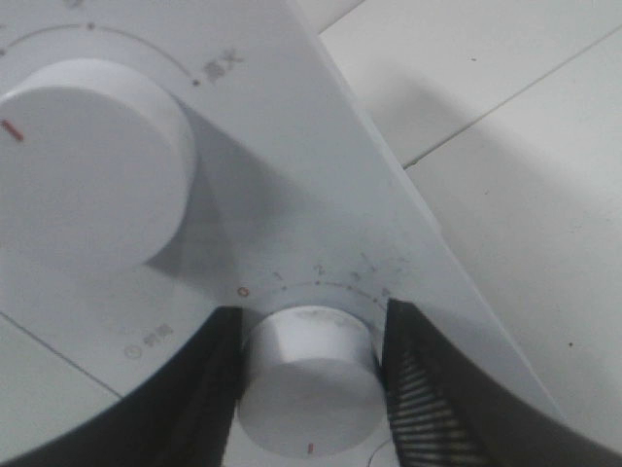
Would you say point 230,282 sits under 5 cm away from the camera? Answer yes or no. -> no
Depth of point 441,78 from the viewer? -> The camera is 47.7 cm from point 441,78.
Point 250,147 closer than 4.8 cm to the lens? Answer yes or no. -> no
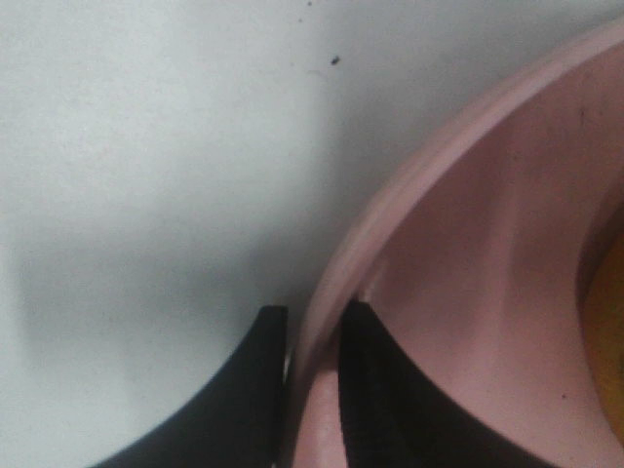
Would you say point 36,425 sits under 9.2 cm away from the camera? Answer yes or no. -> no
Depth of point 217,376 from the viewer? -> The camera is 8.4 cm from point 217,376.
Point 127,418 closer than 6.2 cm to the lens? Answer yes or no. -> no
